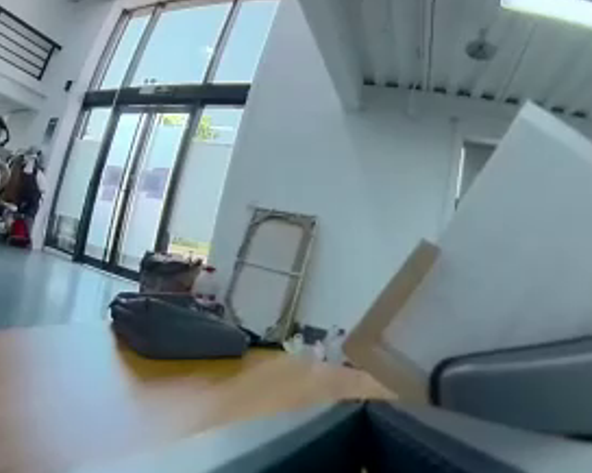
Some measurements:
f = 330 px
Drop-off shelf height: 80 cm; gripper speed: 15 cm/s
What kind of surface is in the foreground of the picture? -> A wooden tabletop
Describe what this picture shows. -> A dark pouch-like object rests on a wooden table in a bright, high-ceilinged room with tall glass doors and a frame leaning against the wall.
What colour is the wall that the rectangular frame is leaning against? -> White
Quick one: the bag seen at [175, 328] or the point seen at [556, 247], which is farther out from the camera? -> The bag.
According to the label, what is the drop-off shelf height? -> The drop-off shelf height is 80 cm.
